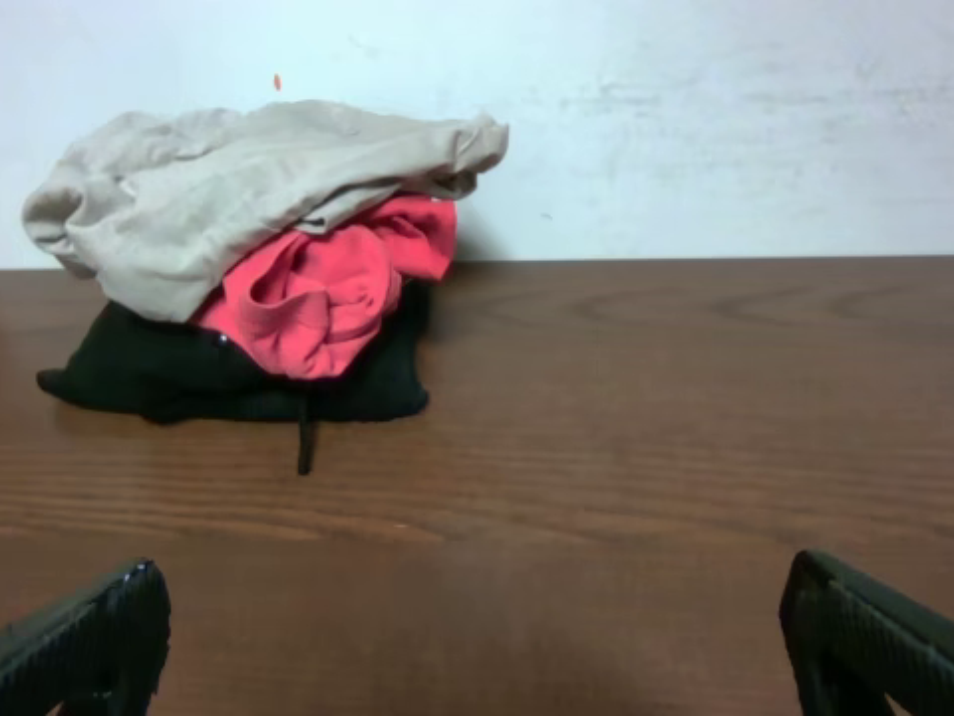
At full length, the red garment measures close to 13.5 cm.
The span of the red garment from edge to edge is 6.8 cm.
Looking through the camera, the red garment is about 34.5 cm away.
From the lens, the grey cloth is about 35.2 cm away.
